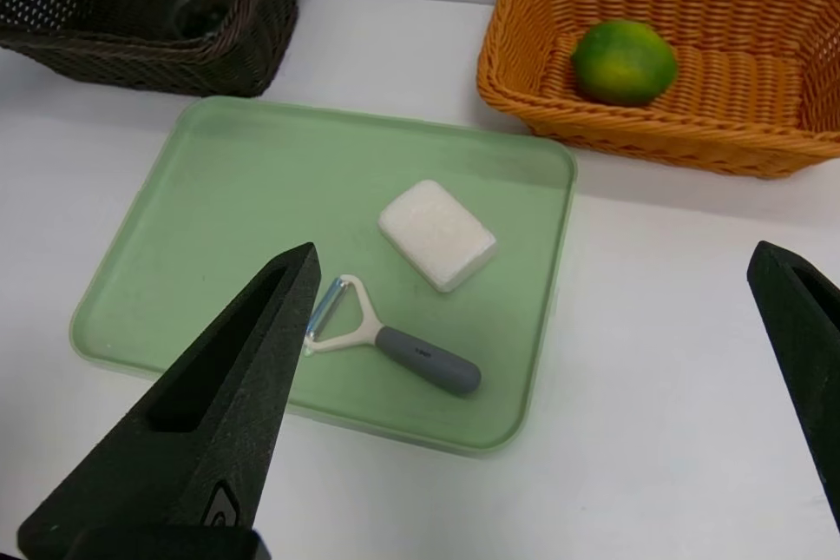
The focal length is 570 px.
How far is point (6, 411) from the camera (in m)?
0.45
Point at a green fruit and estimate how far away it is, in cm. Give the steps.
Location: (624, 61)
Edges: (572, 55), (677, 71)
Size in the image = √((677 − 572)² + (71 − 55)²) = 106 px
Actual size ≈ 8.4 cm
Depth = focal length × actual size ÷ size in the image = 570 × 8.4 ÷ 106 = 45.2 cm
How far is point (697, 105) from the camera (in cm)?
48.7
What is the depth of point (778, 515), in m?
0.36
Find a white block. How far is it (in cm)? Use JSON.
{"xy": [437, 233], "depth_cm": 44.2}
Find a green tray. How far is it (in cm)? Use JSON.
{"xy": [211, 213], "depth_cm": 50.1}
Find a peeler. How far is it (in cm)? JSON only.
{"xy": [391, 341], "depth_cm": 41.9}
